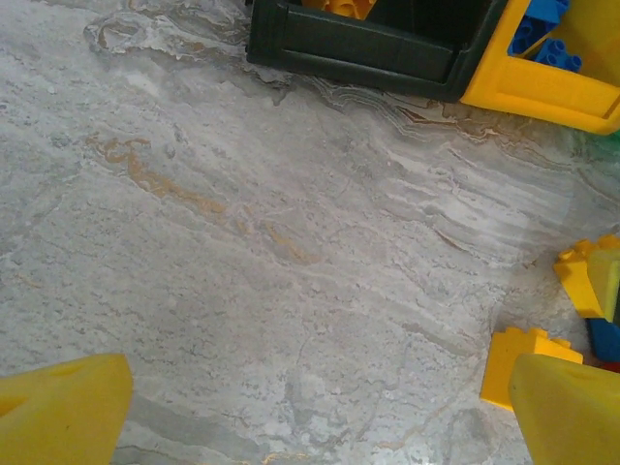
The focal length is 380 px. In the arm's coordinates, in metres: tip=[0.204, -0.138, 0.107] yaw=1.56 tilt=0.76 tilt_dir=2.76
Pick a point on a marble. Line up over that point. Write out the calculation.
Marble: at (302, 252)
Spot straight below the gripper: (256, 354)
Error right in the picture ≈ 0.021 m
Error up in the picture ≈ 0.051 m
Picture right, in the arm's axes = (cos(yaw), sin(yaw)) = (cos(1.56), sin(1.56)) = (0.011, 1.000)
Picture up, in the arm's axes = (-sin(yaw), cos(yaw)) = (-1.000, 0.011)
Move = error right × picture right + error up × picture up = 0.021 × (0.011, 1.000) + 0.051 × (-1.000, 0.011) = (-0.051, 0.022) m
Goal = tip + move = (0.204, -0.138) + (-0.051, 0.022) = (0.153, -0.116) m
Distance to move = √((-0.051)² + 0.022²) = 0.056 m
Already lined up (within 0.02 m)? 0.056 ≥ 0.02, so no
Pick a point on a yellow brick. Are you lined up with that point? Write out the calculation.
Yellow brick: at (513, 343)
Spot straight below the gripper: (256, 354)
Error right in the picture ≈ 0.137 m
Error up in the picture ≈ 0.004 m
Picture right, in the arm's axes = (cos(yaw), sin(yaw)) = (cos(1.56), sin(1.56)) = (0.011, 1.000)
Picture up, in the arm's axes = (-sin(yaw), cos(yaw)) = (-1.000, 0.011)
Move = error right × picture right + error up × picture up = 0.137 × (0.011, 1.000) + 0.004 × (-1.000, 0.011) = (-0.002, 0.137) m
Goal = tip + move = (0.204, -0.138) + (-0.002, 0.137) = (0.202, -0.001) m
Distance to move = √((-0.002)² + 0.137²) = 0.137 m
Lined up (within 0.02 m)? 0.137 ≥ 0.02, so no
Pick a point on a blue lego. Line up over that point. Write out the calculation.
Blue lego: at (604, 331)
Spot straight below the gripper: (256, 354)
Error right in the picture ≈ 0.216 m
Error up in the picture ≈ 0.009 m
Picture right, in the arm's axes = (cos(yaw), sin(yaw)) = (cos(1.56), sin(1.56)) = (0.011, 1.000)
Picture up, in the arm's axes = (-sin(yaw), cos(yaw)) = (-1.000, 0.011)
Move = error right × picture right + error up × picture up = 0.216 × (0.011, 1.000) + 0.009 × (-1.000, 0.011) = (-0.007, 0.216) m
Goal = tip + move = (0.204, -0.138) + (-0.007, 0.216) = (0.197, 0.078) m
Distance to move = √((-0.007)² + 0.216²) = 0.216 m
Already lined up (within 0.02 m)? 0.216 ≥ 0.02, so no
